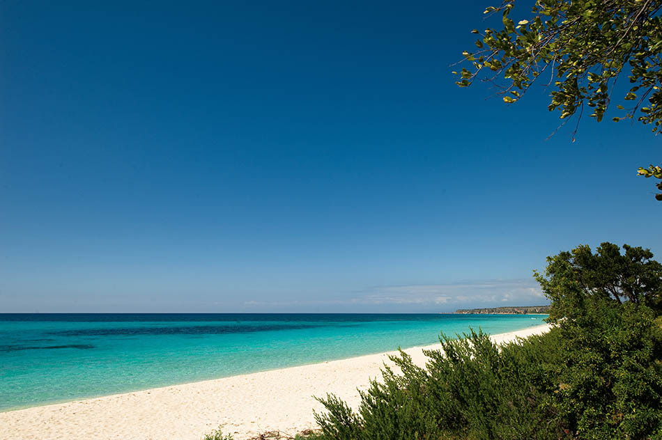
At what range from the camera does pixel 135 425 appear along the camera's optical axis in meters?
11.1

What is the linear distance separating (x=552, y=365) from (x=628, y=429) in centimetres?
99

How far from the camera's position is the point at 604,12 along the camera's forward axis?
3.67 meters

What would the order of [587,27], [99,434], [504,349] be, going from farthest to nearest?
[99,434]
[504,349]
[587,27]

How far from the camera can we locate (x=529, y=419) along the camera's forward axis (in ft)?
14.3

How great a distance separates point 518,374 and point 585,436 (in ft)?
3.35

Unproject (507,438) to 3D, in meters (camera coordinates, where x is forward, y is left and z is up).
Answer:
(4.17, -2.23, -2.76)

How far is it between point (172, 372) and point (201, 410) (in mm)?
11217

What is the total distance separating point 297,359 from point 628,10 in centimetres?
2794

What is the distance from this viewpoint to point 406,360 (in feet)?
20.7

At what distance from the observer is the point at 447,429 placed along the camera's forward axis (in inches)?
201

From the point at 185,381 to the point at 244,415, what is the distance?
30.0 ft

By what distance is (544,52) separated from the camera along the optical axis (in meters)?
3.92

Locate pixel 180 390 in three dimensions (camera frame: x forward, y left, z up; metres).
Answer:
(16.19, 7.35, -8.34)

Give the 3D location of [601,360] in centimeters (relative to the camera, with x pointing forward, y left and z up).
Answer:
(425, -348, -181)

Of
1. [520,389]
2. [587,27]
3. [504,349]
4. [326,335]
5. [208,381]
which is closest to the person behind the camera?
[587,27]

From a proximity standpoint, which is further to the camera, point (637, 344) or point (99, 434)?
point (99, 434)

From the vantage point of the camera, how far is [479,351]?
5.88 metres

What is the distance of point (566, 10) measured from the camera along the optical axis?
11.9 ft

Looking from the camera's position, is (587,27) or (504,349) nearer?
(587,27)

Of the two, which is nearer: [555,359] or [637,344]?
[637,344]

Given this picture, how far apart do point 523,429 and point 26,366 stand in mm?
32848

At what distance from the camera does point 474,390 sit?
525 cm
